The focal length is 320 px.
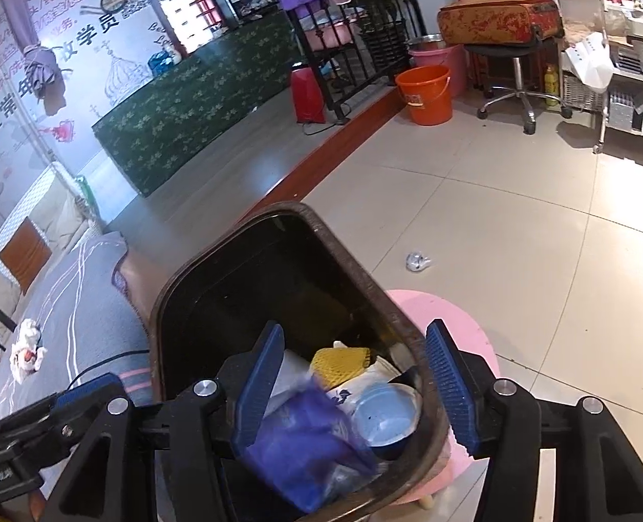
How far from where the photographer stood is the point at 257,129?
78.82 inches

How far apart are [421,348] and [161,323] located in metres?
0.258

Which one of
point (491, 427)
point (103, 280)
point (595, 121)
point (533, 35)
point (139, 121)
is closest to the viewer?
point (491, 427)

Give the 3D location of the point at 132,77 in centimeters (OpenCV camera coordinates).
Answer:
(-167.1, -152.3, 200.0)

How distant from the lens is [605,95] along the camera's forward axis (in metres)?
0.699

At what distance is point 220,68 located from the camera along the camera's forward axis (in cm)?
210.9

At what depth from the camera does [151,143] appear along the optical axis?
201.6 cm

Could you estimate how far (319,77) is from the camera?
4.292 ft

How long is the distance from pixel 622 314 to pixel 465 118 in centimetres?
120.1

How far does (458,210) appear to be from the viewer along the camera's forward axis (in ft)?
3.301

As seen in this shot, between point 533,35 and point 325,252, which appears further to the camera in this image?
point 533,35

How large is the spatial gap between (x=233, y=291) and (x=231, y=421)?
0.304 meters

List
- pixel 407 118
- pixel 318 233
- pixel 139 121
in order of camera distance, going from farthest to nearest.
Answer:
pixel 139 121, pixel 407 118, pixel 318 233

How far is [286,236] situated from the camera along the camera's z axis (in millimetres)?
338

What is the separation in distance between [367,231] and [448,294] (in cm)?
40.5

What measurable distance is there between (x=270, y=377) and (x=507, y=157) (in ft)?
4.293

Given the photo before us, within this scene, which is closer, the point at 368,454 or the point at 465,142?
the point at 368,454

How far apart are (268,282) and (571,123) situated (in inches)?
60.53

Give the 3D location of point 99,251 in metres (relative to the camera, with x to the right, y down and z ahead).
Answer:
(-0.352, -0.011, 0.406)

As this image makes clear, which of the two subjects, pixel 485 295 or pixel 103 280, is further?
pixel 485 295

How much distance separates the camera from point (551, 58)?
1.008 m

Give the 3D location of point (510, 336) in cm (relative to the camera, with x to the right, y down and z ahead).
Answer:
(46.4, 19.5, 66.8)

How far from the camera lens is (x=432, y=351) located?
0.105 meters
